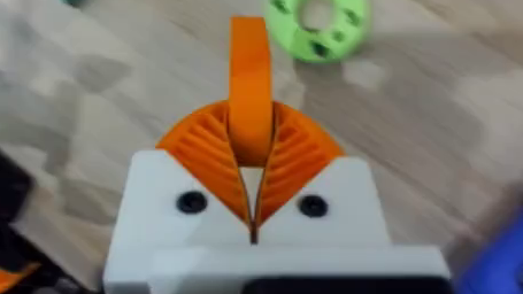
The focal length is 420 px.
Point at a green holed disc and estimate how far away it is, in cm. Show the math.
Location: (315, 46)
Edges: (266, 10), (369, 10)
Span in the image = 369 − 266 = 103 px
Real span ≈ 9.1 cm
Distance = focal length × real span ÷ span in the image = 420 × 9.1 ÷ 103 = 37.1 cm
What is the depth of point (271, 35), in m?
0.400
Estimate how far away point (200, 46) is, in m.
0.421
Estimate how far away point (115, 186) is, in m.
0.461
